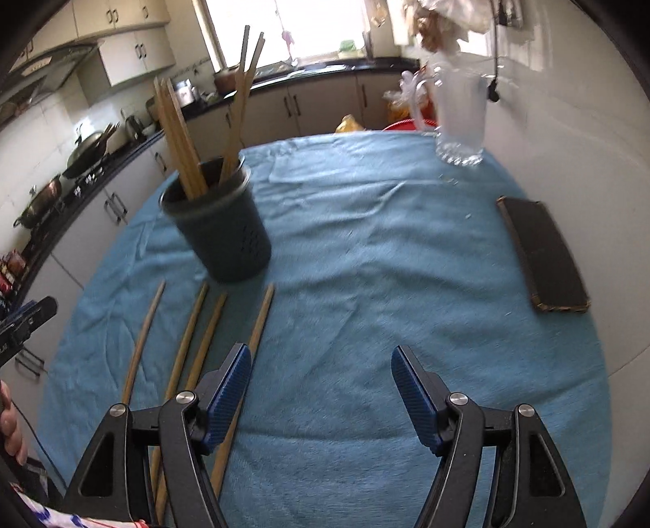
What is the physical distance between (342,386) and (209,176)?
21.6 cm

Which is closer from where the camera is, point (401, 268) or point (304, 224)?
point (401, 268)

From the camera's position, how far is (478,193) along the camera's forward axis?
272mm

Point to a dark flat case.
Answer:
[542,256]

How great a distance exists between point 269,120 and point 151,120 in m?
0.883

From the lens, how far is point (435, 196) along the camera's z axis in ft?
0.907

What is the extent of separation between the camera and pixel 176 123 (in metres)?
0.187

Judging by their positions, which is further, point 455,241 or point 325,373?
point 455,241

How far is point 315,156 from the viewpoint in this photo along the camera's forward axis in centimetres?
39.7

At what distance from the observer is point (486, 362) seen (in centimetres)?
14.4

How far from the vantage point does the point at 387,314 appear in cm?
18.6

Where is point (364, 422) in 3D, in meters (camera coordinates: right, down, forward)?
(0.026, 0.100, 0.136)

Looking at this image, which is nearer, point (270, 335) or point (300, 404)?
point (300, 404)

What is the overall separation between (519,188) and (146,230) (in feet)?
1.957

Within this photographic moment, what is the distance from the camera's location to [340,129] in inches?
28.08

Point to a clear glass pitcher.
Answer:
(460, 117)

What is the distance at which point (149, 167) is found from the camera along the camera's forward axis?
103.3 cm

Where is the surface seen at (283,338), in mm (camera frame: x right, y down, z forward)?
(-32, 58, 188)

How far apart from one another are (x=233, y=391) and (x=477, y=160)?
16.66 inches
